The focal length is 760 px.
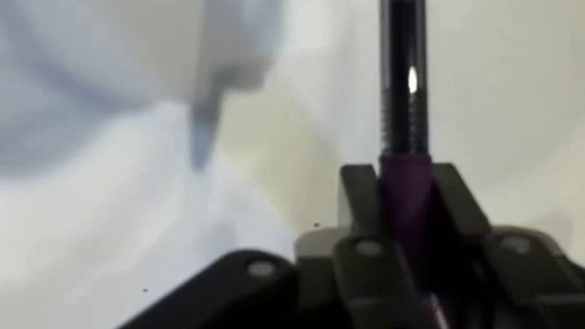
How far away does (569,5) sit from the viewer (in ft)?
1.07

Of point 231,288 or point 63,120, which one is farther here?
point 63,120

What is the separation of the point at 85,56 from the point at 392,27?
3.89 inches

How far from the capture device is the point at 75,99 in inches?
8.51

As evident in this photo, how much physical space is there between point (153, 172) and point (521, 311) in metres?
0.15

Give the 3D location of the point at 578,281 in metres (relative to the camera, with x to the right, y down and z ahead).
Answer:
(0.045, 0.018, 0.122)

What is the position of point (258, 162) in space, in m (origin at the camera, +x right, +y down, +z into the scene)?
(-0.012, -0.001, 0.257)

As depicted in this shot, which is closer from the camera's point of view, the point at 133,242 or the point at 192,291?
the point at 192,291

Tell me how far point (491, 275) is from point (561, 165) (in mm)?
245

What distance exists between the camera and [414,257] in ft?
0.52

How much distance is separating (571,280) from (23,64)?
5.99 inches

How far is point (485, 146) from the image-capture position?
12.54 inches

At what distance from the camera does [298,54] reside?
25.5 centimetres

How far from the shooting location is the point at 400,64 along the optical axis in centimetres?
15.7

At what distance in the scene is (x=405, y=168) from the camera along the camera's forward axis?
15.6cm

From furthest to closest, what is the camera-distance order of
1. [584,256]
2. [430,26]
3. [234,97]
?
1. [584,256]
2. [430,26]
3. [234,97]

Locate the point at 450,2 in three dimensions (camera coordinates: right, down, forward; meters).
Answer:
(0.060, -0.062, 0.288)

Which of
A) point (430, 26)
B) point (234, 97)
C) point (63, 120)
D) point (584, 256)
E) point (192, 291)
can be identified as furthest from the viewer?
point (584, 256)

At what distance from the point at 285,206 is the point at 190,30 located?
0.241 feet

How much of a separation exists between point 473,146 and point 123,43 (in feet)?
0.52

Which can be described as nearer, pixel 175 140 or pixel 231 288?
pixel 231 288

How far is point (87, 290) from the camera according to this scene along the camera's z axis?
0.768ft

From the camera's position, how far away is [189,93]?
0.774ft
